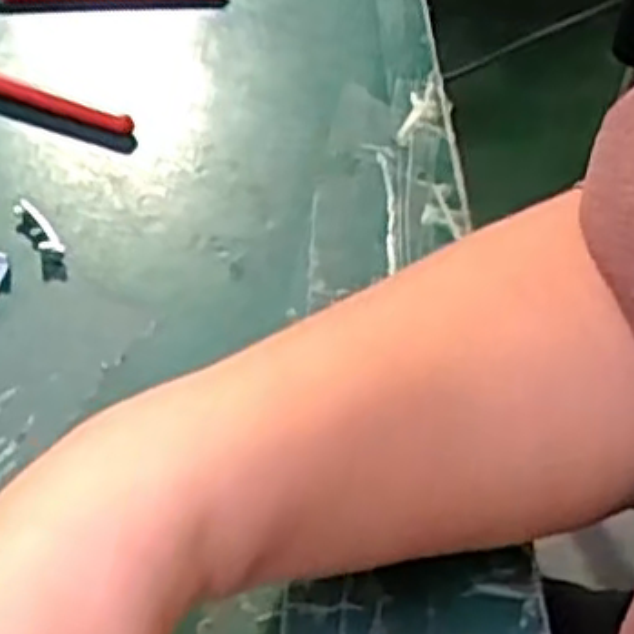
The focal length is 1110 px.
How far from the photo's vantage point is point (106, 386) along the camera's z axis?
1.186ft

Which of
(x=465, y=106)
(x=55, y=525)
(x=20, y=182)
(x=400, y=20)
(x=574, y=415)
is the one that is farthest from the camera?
(x=465, y=106)

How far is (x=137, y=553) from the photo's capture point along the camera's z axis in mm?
226

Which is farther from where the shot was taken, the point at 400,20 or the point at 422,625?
the point at 400,20

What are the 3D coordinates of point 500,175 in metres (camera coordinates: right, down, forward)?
(0.289, -0.223, 1.728)

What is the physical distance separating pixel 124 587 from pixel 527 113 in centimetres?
145.8

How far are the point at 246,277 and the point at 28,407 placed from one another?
87mm

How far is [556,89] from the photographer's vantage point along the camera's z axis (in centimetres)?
154.2

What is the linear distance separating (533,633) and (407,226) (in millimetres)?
167

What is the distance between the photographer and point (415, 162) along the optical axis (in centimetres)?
43.8

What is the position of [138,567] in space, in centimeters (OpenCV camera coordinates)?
(-3.5, 5.0, 22.5)

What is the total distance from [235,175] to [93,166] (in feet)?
0.176

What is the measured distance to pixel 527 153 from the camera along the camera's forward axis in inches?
66.37

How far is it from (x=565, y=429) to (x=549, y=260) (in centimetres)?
4.8

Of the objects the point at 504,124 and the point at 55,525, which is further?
the point at 504,124

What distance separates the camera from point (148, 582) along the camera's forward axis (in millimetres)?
225

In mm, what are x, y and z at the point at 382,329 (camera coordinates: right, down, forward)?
(17, 3, 285)

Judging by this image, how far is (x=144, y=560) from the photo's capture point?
226 millimetres

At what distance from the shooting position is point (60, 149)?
17.00 inches

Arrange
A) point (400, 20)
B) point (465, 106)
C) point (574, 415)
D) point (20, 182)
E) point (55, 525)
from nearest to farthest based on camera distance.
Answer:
point (55, 525)
point (574, 415)
point (20, 182)
point (400, 20)
point (465, 106)

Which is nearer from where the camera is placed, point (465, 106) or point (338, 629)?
point (338, 629)

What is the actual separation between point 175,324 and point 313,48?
0.559ft

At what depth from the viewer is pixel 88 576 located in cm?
21.9
